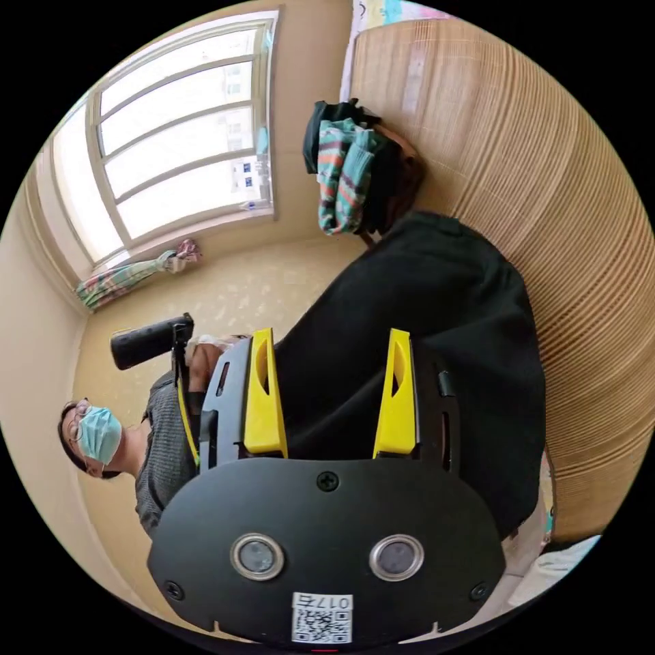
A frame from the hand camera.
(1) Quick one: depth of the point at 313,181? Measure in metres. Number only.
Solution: 1.31
